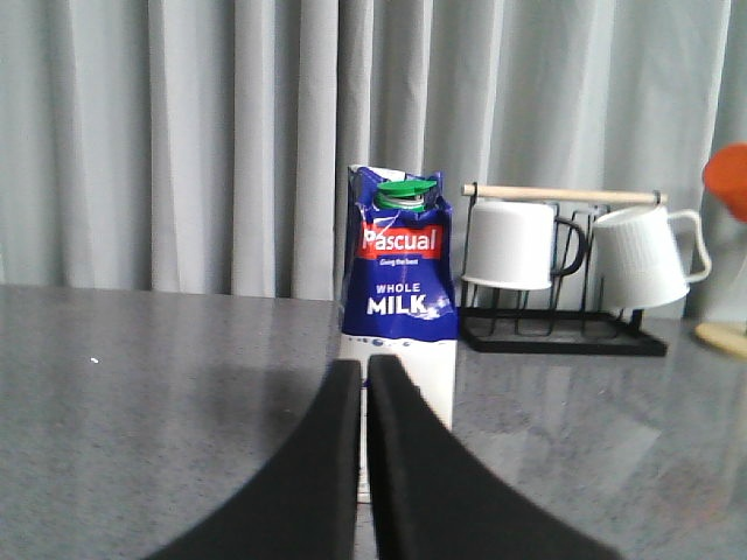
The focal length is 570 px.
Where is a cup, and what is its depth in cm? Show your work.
Location: (642, 271)
Endpoints: (646, 207), (659, 305)
Apparent size = √((659 − 646)² + (305 − 207)²) = 99 px
Actual size ≈ 10.8 cm
Depth = focal length × actual size / apparent size = 570 × 10.8 / 99 = 62.2 cm
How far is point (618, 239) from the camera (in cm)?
63.0
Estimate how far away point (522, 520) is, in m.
0.064
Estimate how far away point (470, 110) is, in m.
0.766
